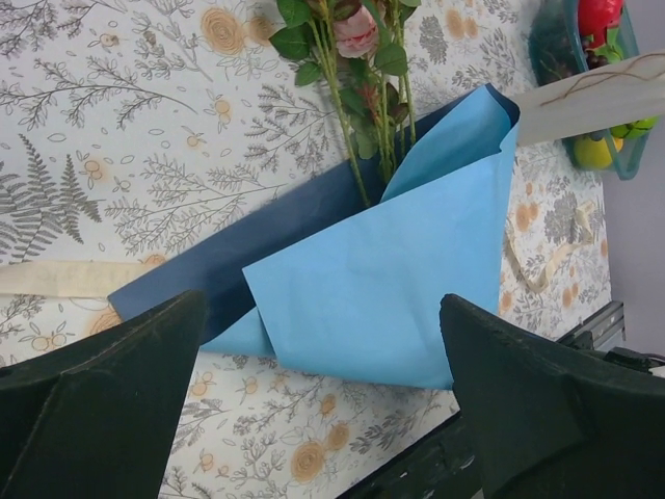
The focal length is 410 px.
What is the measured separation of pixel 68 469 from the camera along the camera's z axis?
0.239 feet

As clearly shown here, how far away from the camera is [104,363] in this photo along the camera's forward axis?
0.083 metres

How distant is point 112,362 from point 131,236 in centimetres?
24.1

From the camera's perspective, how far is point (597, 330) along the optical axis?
0.854 m

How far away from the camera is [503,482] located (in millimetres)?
97

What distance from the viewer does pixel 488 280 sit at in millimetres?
431

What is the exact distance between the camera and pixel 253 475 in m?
0.361

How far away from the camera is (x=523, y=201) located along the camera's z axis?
66.3 centimetres

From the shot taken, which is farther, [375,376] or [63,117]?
[375,376]

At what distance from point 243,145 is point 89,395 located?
308 mm

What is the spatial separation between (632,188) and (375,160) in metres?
0.734

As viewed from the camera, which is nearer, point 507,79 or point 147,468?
point 147,468

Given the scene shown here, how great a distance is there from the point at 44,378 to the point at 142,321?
4.0 cm

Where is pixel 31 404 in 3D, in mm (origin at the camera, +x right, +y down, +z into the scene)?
(-45, 24, 62)

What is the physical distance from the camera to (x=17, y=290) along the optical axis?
0.258 metres

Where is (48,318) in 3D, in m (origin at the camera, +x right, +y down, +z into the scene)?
(-0.185, 0.044, 0.270)

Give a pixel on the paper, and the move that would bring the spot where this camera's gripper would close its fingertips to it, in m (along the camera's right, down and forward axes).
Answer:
(405, 281), offset (0.075, 0.007, 0.219)

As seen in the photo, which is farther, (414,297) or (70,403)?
(414,297)
